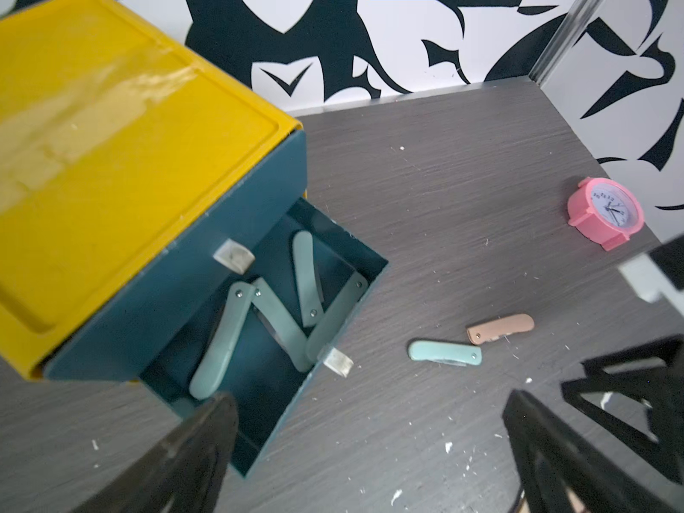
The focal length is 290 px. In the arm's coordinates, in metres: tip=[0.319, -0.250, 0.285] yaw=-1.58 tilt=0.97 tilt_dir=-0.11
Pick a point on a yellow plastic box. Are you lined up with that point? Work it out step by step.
Yellow plastic box: at (103, 154)
Spot straight below the gripper: (328, 412)
Offset right in the picture ≈ -0.148 m
Offset up in the picture ≈ 0.122 m
Picture right, in the arm's axes = (cos(yaw), sin(yaw)) = (cos(-1.58), sin(-1.58)) = (-0.009, -1.000)
Picture up, in the arm's axes = (-sin(yaw), cos(yaw)) = (1.000, -0.009)
Move = offset right * picture right + offset up * picture up = -0.148 * (-0.009, -1.000) + 0.122 * (1.000, -0.009) = (0.123, 0.147) m
Target = tip + move = (0.319, -0.250) + (0.123, 0.147) = (0.442, -0.103) m
Distance to move = sqrt(0.123^2 + 0.147^2) = 0.192 m
Lined up (within 0.02 m)? 0.192 >= 0.02, so no
